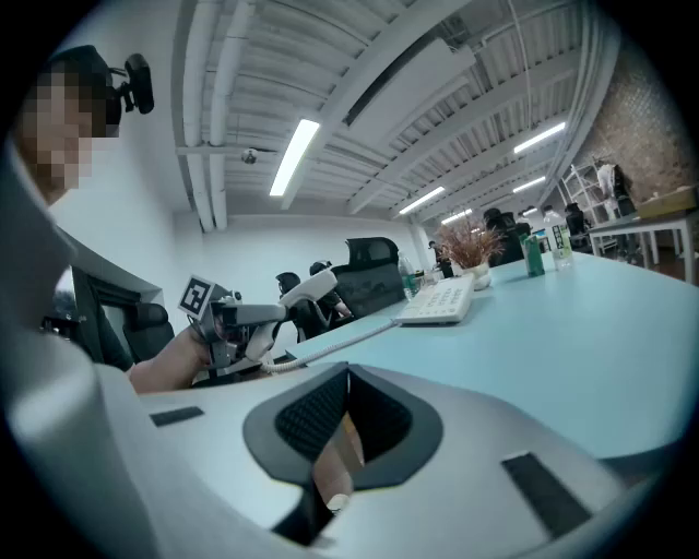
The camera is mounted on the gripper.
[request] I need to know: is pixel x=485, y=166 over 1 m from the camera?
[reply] yep
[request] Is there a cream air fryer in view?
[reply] nope
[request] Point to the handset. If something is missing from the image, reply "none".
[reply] x=308, y=287
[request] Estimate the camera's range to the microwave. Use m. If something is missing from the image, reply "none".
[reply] none
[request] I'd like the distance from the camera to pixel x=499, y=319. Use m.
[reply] 0.23 m
